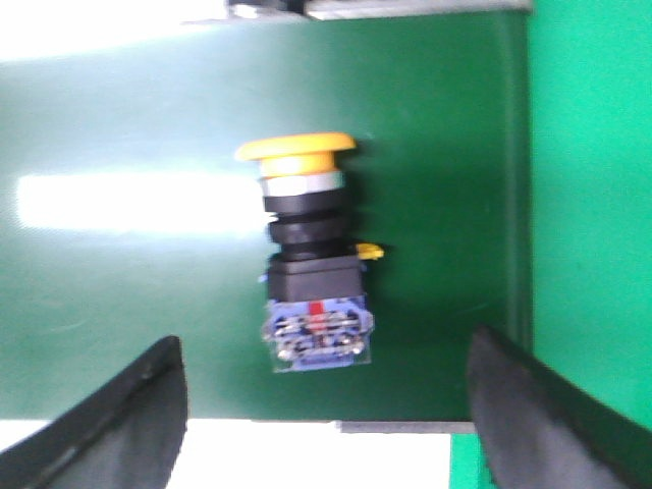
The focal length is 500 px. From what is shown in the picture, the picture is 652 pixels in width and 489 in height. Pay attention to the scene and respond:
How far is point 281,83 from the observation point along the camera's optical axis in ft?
0.591

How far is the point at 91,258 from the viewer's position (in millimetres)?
188

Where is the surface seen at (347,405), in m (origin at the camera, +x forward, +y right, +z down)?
(0.191, 0.010, 0.066)

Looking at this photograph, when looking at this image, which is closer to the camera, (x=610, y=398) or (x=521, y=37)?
(x=521, y=37)

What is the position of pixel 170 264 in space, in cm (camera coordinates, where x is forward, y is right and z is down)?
(18.8, -5.7, 1.2)

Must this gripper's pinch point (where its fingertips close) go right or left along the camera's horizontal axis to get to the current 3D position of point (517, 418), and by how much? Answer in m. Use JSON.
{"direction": "right", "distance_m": 0.033}

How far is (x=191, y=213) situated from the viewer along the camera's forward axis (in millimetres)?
186

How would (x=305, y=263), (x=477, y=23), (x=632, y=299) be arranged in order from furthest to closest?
1. (x=632, y=299)
2. (x=477, y=23)
3. (x=305, y=263)

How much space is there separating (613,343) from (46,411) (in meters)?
0.231

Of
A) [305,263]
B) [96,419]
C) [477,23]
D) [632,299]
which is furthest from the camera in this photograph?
[632,299]

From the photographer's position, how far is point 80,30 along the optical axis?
0.602ft

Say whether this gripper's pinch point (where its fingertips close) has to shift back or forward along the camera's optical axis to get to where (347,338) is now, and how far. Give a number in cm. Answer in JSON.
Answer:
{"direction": "forward", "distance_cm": 4.2}

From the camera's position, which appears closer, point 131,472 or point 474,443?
point 131,472

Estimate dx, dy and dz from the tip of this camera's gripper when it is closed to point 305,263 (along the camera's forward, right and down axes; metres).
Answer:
(0.040, -0.008, -0.022)

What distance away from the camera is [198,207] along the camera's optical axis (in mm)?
185

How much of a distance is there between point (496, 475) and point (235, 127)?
0.135 meters

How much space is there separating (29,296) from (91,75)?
0.279 ft

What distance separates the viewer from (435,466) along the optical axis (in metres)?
0.252

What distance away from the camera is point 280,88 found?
18.0 centimetres

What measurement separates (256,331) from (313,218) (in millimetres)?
56

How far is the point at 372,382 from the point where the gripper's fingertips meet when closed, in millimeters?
79

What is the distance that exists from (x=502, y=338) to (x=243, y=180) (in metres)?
0.111

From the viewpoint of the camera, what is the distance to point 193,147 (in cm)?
18.3

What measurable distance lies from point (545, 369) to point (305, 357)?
0.271 feet

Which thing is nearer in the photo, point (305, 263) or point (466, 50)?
point (305, 263)

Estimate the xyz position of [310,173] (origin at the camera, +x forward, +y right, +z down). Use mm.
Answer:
(156, -4, -18)

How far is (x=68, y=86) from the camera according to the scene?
0.597ft
